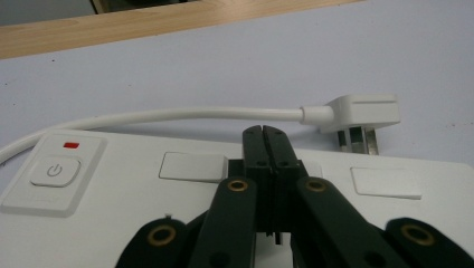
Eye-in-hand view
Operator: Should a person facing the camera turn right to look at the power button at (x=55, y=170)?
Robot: yes
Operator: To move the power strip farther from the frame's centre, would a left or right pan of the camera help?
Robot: right
